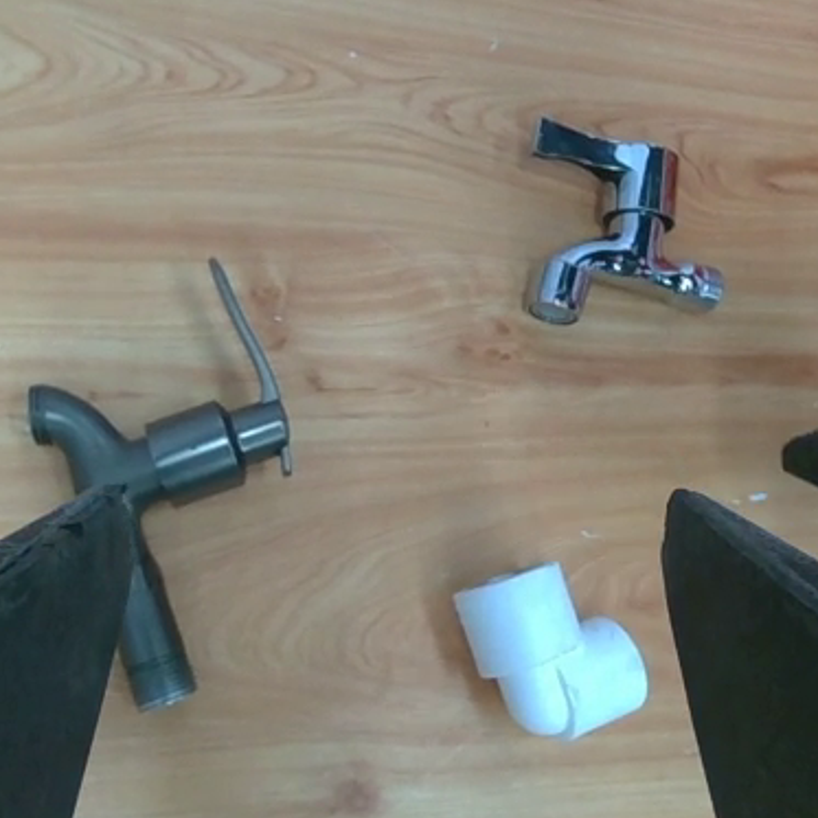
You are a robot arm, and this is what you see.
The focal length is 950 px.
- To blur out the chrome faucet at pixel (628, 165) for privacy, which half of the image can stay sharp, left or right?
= left
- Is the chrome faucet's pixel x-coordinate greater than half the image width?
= yes
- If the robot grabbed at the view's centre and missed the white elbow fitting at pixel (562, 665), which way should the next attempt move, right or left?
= right
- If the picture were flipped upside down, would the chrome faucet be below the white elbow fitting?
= yes
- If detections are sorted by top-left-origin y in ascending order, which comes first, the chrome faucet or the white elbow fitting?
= the chrome faucet
